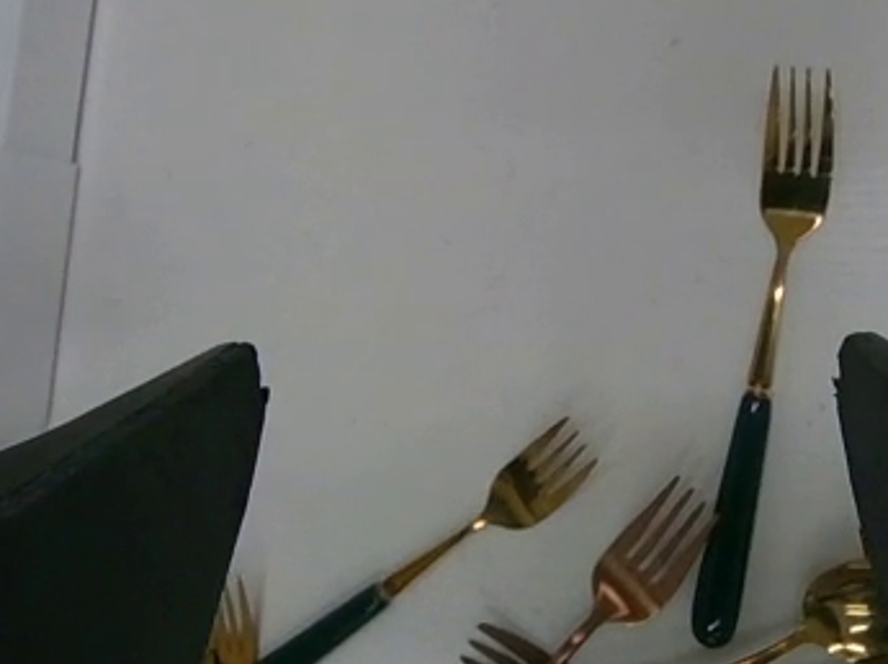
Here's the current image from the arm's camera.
Is the gap between the fingertips and the single gold fork located at (x=734, y=492) smaller than 15 cm?
1: Yes
2: No
2
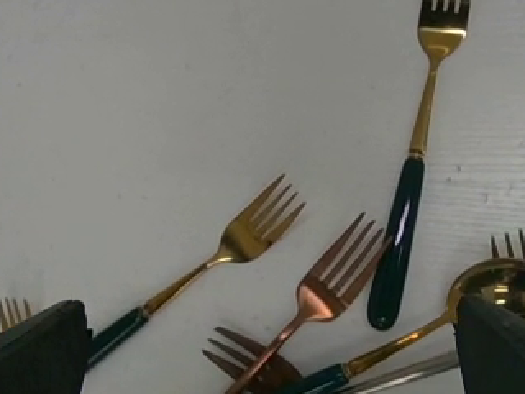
Is the gap between the fingertips and the gold spoon located at (x=397, y=352) smaller than 10 cm?
1: No
2: Yes
1
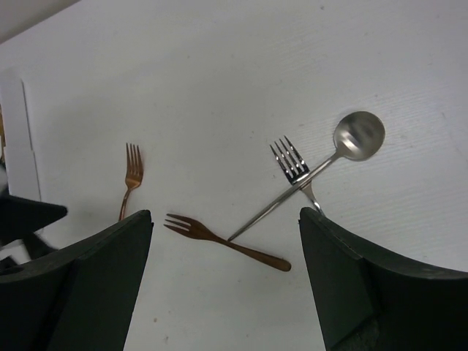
Is the gap between the fingertips and the silver fork located at (x=289, y=161) smaller than 8.4 cm?
1: Yes
2: No
2
